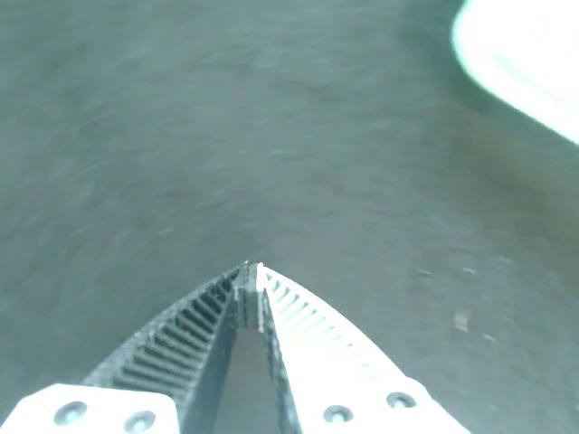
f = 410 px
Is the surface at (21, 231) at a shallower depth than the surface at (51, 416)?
No
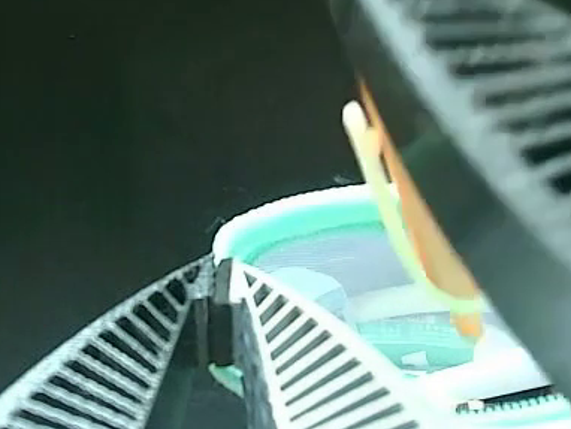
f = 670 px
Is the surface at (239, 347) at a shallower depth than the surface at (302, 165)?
Yes
